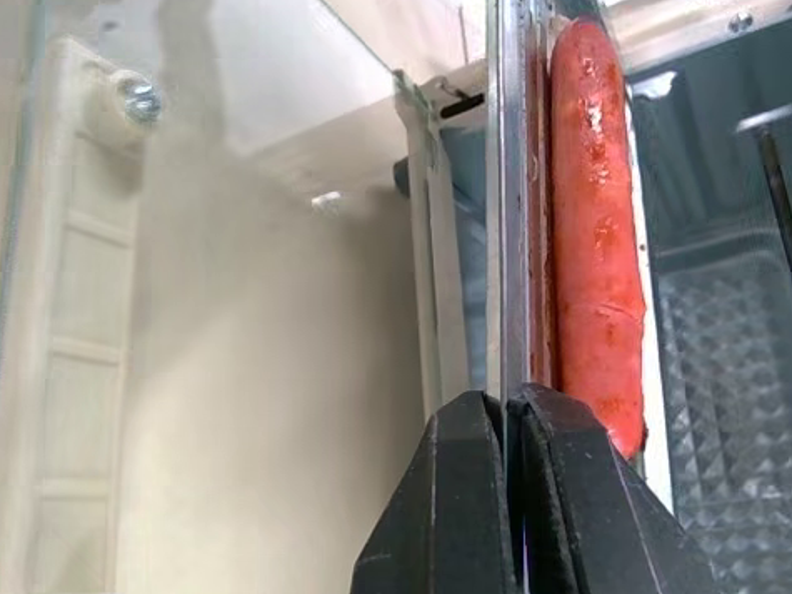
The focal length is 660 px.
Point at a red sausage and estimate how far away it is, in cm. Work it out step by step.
Position in the image: (599, 306)
Endpoints: (552, 241), (633, 236)
Size in pixels = √((633 - 552)² + (241 - 236)²) = 81 px
Real size ≈ 1.5 cm
Distance = focal length × real size / size in pixels = 660 × 1.5 / 81 = 12.2 cm
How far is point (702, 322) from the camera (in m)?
0.371
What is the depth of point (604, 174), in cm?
12.5
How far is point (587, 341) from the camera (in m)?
0.116
